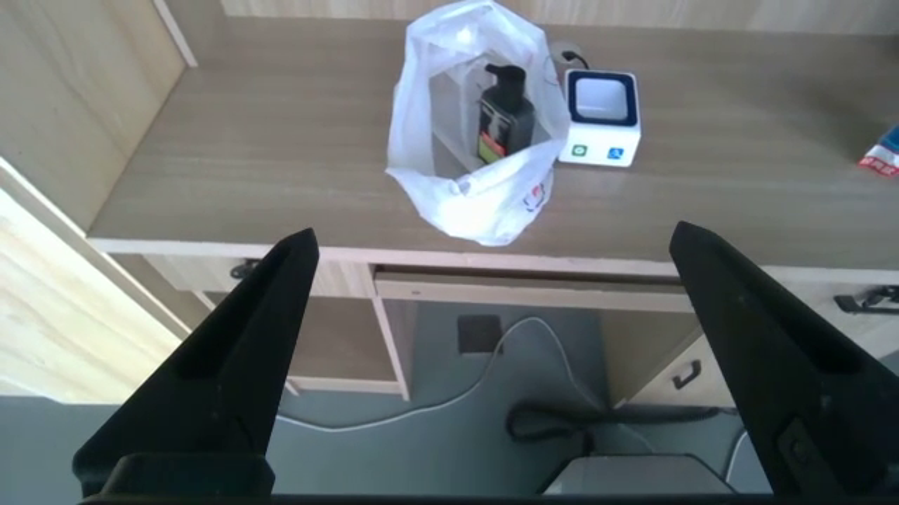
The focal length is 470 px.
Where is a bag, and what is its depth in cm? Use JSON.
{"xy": [479, 201], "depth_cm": 44.1}
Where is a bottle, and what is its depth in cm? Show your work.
Position in the image: (507, 110)
Edges: (481, 113), (533, 116)
Apparent span = √((533 - 481)² + (116 - 113)²) = 52 px
Real span ≈ 6.1 cm
Depth = focal length × real span / apparent span = 470 × 6.1 / 52 = 55.1 cm
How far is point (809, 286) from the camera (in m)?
0.55
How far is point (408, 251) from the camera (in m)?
0.52
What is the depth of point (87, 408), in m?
1.16
